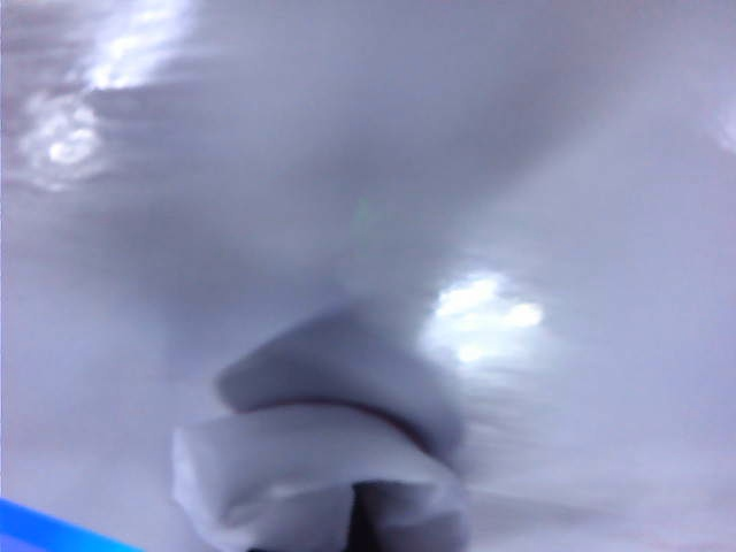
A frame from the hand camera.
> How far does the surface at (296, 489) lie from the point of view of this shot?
9.9cm
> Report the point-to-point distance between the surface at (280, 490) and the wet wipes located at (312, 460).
0.8cm
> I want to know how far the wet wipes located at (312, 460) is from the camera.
10.3cm
